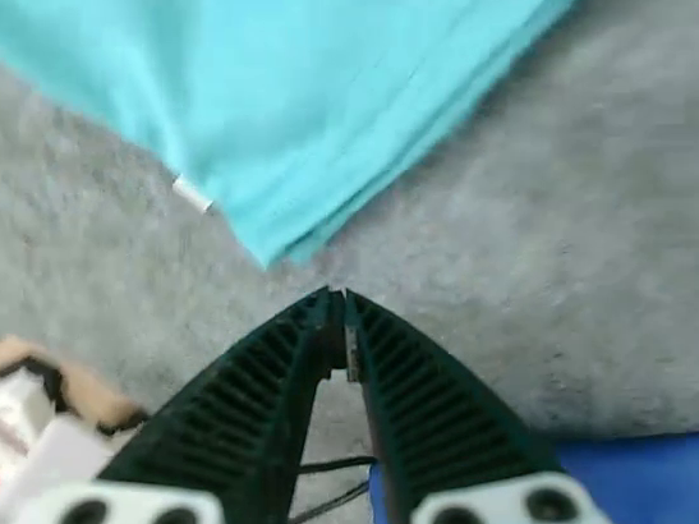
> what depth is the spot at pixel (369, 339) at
It's 11.8 centimeters away.
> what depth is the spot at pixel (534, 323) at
It's 20.5 centimeters away.
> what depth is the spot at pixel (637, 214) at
It's 17.5 centimeters away.
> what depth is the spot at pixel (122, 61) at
It's 17.2 centimeters away.
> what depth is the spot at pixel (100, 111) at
It's 18.2 centimeters away.
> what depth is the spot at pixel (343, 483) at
It's 26.9 centimeters away.
